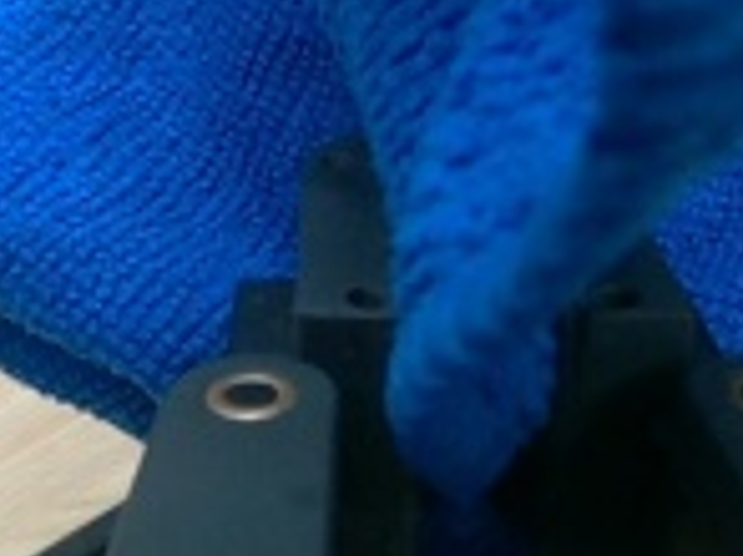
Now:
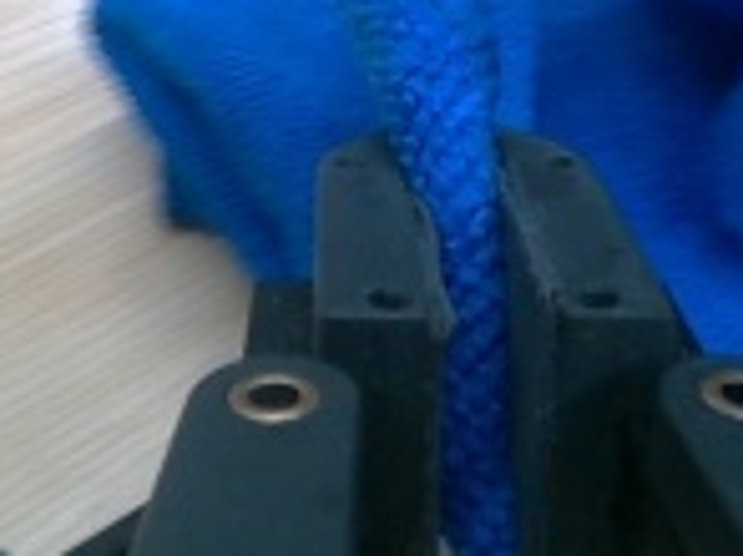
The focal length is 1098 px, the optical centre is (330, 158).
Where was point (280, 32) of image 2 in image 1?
hidden
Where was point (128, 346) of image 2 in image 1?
out of view
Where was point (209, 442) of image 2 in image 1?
on the gripper
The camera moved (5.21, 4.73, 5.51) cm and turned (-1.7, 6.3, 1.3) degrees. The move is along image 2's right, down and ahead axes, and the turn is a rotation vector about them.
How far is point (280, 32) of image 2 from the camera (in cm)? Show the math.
In image 1: hidden, so can't triangulate
Depth by eye ≈ 16.0 cm
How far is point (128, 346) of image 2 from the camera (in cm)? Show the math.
In image 1: out of view, so can't triangulate
Depth by eye ≈ 16.5 cm
